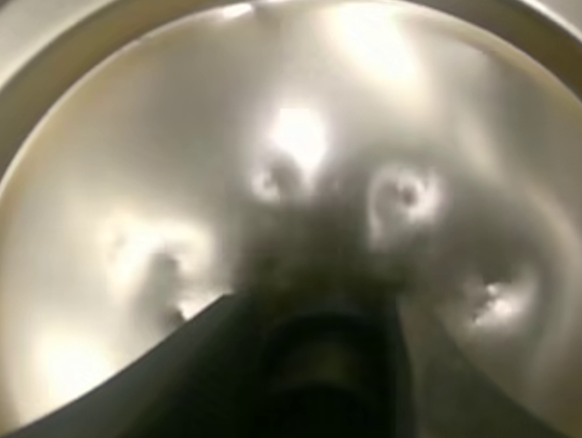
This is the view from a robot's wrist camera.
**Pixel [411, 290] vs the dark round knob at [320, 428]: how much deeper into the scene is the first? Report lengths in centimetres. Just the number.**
3.0

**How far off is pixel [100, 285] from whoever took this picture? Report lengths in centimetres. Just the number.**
15.4

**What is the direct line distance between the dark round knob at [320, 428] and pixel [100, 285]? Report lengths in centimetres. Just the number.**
6.2

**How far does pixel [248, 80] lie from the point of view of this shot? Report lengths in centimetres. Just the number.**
14.6

